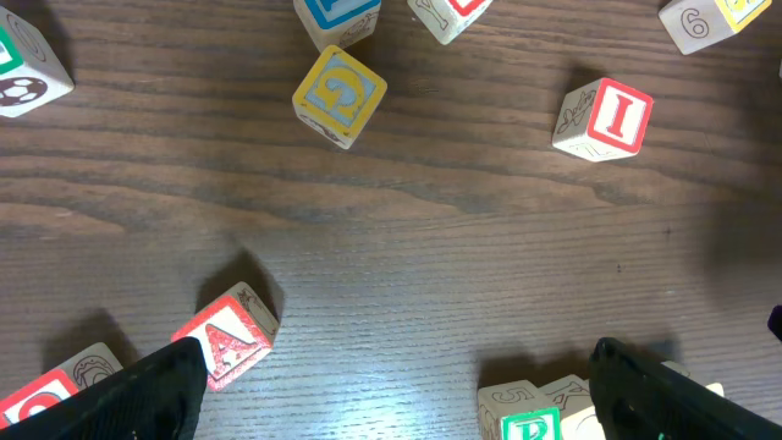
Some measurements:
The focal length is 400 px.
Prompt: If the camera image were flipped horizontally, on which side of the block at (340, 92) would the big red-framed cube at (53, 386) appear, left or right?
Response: right

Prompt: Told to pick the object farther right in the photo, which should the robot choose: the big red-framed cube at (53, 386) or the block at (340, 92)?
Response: the block

